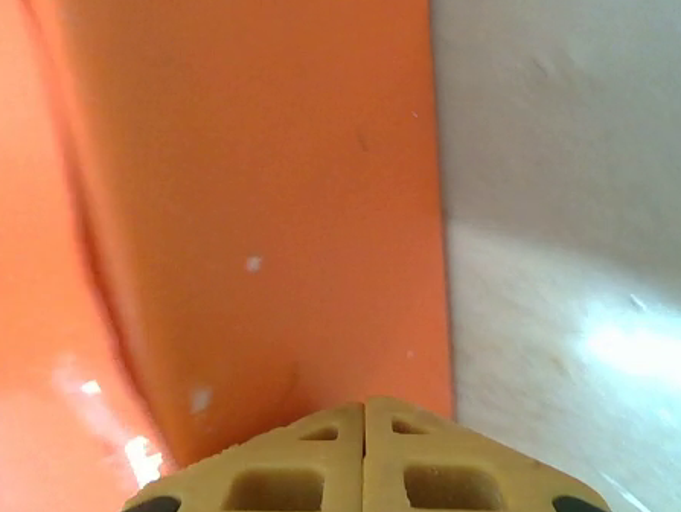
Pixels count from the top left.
How far is pixel (159, 139) from me, looking through this camera (cm)? 7.3 cm
How far is pixel (221, 409) from me, looking through this camera (cm)? 8.7 cm
How far is pixel (494, 165) from me, looking through this camera (cm)? 11.0 cm
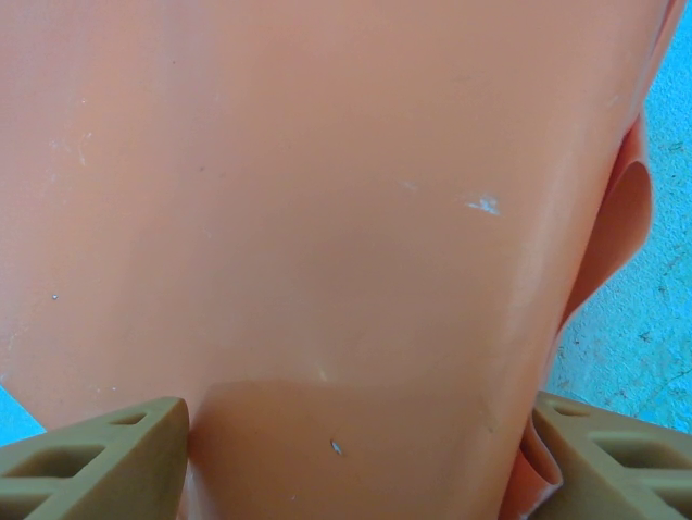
How far is pixel (516, 318) from me, looking through this camera (cm)? 6.5 cm
How far is pixel (527, 467) from me, looking through this camera (cm)? 7.1 cm
How far is pixel (315, 184) from me, looking through this camera (cm)? 8.2 cm
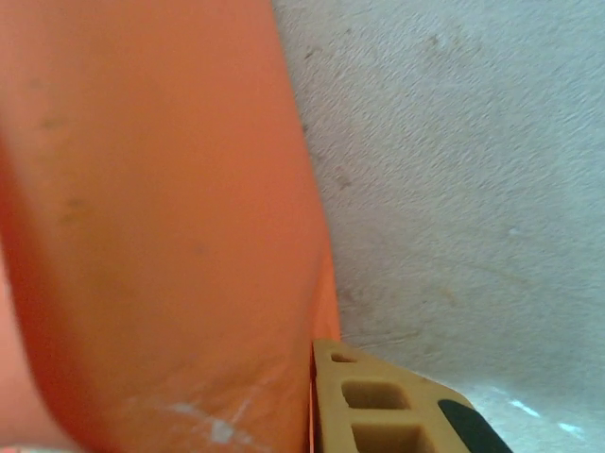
How far is pixel (314, 84) from me, looking through this camera (cm)? 8.8 cm
How far is pixel (368, 375) from me, looking through this camera (cm)? 7.3 cm
How far is pixel (342, 369) from me, looking through this camera (cm)? 7.6 cm
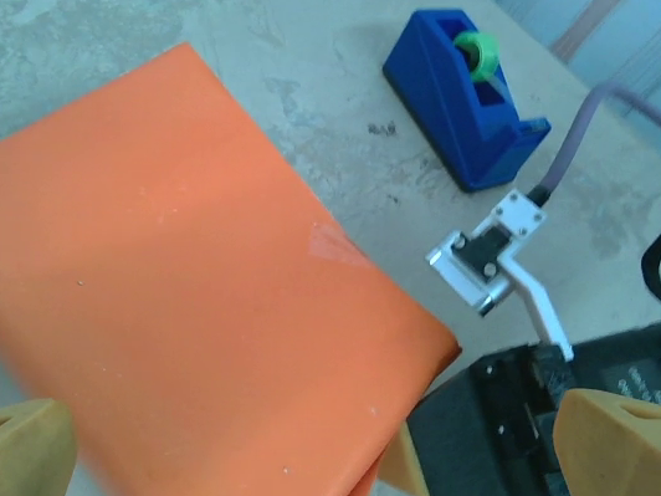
How far is pixel (511, 183) from me, looking through this camera (cm)? 44.0 cm
How far is pixel (209, 75) from me, looking through this camera (cm)? 24.9 cm
How far is pixel (223, 399) from me, looking through this camera (cm)? 18.8 cm
